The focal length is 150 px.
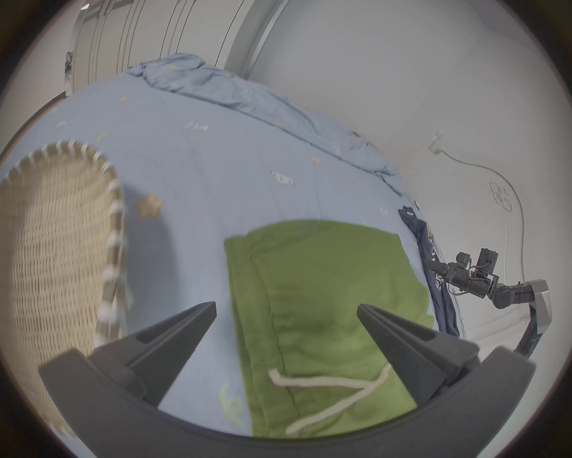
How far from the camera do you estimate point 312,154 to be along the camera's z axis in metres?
0.445

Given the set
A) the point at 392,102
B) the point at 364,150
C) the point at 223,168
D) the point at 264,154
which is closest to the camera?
the point at 223,168

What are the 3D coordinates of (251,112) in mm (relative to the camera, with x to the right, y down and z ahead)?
(-110, -362, 407)

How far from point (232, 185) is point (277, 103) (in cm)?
45.0

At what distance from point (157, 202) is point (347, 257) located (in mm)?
276

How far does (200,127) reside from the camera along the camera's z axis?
26.8 centimetres

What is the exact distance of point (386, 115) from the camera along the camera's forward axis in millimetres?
1171

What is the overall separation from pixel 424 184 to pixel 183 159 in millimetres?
1406

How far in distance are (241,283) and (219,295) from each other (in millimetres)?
30

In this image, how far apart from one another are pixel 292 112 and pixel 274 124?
11.2 cm

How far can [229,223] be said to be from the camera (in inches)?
7.45

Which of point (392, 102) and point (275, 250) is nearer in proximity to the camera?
point (275, 250)

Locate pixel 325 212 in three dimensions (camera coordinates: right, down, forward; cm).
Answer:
(7.6, -3.3, 30.2)

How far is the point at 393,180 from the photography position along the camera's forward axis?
752 mm

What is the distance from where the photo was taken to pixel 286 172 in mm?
312

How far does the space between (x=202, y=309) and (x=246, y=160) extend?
268 millimetres

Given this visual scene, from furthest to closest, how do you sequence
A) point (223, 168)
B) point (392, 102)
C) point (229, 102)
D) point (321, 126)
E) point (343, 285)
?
point (392, 102)
point (321, 126)
point (229, 102)
point (223, 168)
point (343, 285)

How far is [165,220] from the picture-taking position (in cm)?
14.9

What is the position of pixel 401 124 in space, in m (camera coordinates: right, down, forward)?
(1.225, -1.109, 1.209)

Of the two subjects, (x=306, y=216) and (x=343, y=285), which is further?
(x=306, y=216)

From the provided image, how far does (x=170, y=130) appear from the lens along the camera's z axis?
22.4 centimetres

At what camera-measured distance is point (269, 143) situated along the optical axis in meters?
0.355

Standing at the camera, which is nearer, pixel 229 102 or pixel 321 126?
pixel 229 102
